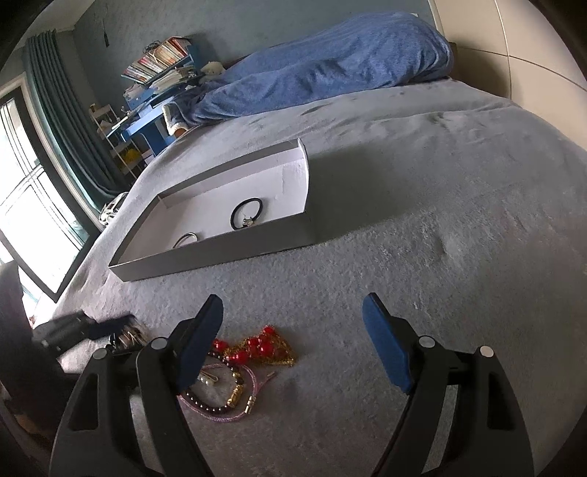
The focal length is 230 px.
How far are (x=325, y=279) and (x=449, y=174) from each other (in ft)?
0.65

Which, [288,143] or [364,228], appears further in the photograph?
[288,143]

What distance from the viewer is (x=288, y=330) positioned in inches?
6.01

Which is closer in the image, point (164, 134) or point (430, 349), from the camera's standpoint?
point (430, 349)

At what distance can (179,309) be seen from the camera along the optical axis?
0.655 ft

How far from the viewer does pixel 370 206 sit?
218 mm

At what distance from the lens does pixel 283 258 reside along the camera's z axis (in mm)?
206

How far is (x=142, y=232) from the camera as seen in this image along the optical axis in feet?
1.08

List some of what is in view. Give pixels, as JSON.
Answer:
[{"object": "dark beaded bracelet", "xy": [213, 402]}]

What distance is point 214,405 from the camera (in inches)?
4.78

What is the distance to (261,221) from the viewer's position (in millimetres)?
255

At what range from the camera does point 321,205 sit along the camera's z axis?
244mm

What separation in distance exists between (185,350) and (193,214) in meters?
0.30

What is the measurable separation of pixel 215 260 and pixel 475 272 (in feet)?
0.78

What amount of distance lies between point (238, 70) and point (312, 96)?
568 mm

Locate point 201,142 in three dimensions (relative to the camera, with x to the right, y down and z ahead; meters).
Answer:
(-0.344, -0.376, 0.761)

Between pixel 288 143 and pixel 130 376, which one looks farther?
pixel 288 143

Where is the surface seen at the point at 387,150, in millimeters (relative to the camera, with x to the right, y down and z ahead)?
(141, -133, 290)
